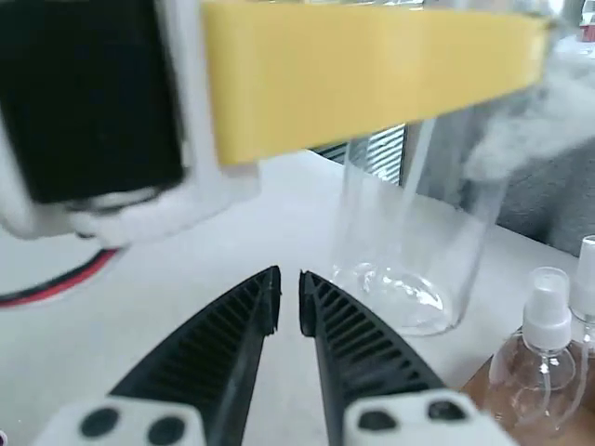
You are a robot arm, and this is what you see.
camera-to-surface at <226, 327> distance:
10.6 cm
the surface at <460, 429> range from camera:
7.2 cm
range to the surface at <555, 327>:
21.7 cm
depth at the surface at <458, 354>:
37.3 cm
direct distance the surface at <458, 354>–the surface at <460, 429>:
33.1 cm
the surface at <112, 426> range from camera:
7.2 cm
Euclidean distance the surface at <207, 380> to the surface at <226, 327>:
1.9 cm
